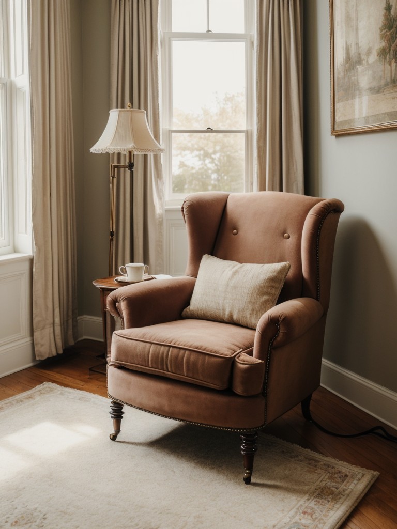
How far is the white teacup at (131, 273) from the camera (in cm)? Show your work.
Edge pixels: (118, 270), (148, 270)
Actual span: about 16.0 cm
Apparent span = 148 - 118 = 30 px
Focal length: about 530 px
Distance = focal length * actual span / apparent span = 530 * 16.0 / 30 = 282.7 cm
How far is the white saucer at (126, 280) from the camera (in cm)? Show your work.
Edge pixels: (114, 278), (143, 281)
Actual span: about 15.8 cm
Apparent span = sqrt((143 - 114)^2 + (281 - 278)^2) = 29 px
Distance = focal length * actual span / apparent span = 530 * 15.8 / 29 = 288.8 cm
